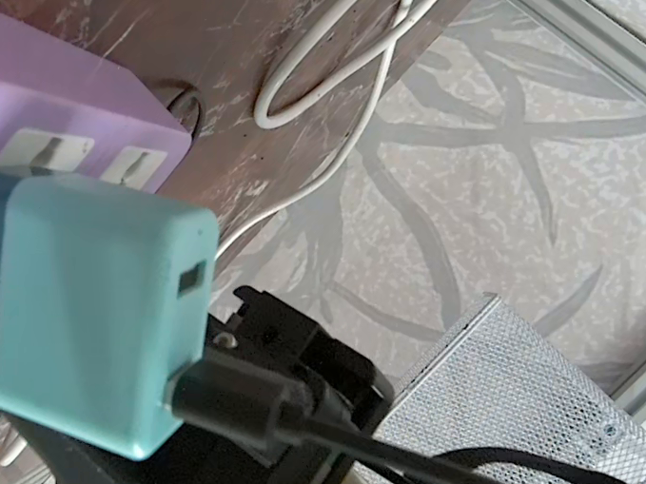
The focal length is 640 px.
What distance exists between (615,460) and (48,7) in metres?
0.712

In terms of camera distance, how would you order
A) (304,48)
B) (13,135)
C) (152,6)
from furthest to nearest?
1. (304,48)
2. (152,6)
3. (13,135)

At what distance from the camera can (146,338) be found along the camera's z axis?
0.116 metres

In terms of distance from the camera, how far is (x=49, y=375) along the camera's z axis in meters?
0.116

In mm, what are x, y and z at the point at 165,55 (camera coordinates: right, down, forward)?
(-55, -61, 216)

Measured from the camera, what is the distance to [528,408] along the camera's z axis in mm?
752

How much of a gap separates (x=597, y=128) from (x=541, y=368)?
26.3 centimetres

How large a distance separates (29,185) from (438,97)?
0.723 meters

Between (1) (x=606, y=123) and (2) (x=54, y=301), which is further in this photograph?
(1) (x=606, y=123)

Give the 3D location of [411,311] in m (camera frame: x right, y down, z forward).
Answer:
(0.087, 0.071, 0.792)

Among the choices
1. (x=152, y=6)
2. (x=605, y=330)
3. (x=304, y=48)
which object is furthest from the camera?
(x=605, y=330)

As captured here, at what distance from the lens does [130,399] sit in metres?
0.118

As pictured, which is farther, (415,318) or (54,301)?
(415,318)

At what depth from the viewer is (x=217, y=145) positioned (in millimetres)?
344

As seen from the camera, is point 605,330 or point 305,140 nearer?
point 305,140

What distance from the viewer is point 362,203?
79.5 cm

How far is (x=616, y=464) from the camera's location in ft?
2.388

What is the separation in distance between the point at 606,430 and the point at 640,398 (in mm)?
56

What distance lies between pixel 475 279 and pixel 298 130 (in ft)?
1.209

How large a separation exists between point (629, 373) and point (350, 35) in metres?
0.518

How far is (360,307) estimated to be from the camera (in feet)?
2.601

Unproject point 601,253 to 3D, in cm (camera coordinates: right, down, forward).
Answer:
(27.4, 0.6, 78.9)

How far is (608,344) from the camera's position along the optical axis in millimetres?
786
